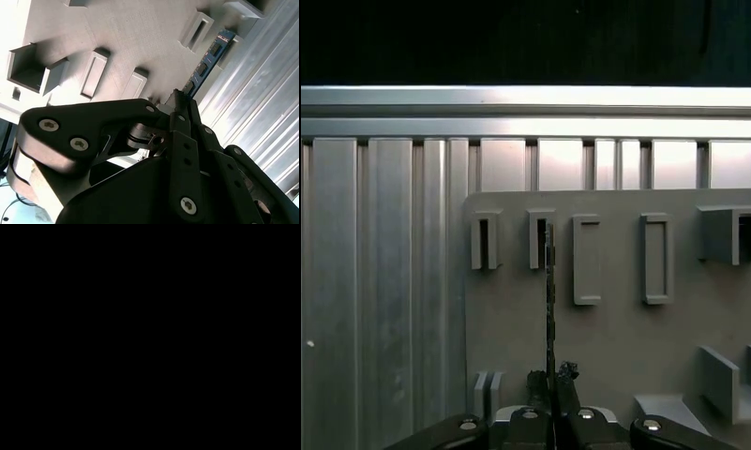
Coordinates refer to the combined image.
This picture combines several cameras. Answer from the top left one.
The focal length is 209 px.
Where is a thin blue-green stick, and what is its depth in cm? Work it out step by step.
Location: (208, 60)
Edge pixels: (188, 95), (229, 31)
Size in pixels = sqrt((229 - 188)^2 + (95 - 31)^2) = 76 px
True size ≈ 5.4 cm
Depth = focal length * true size / size in pixels = 209 * 5.4 / 76 = 14.9 cm
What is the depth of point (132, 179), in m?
0.075
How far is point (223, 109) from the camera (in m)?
0.272
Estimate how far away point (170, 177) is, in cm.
7.5
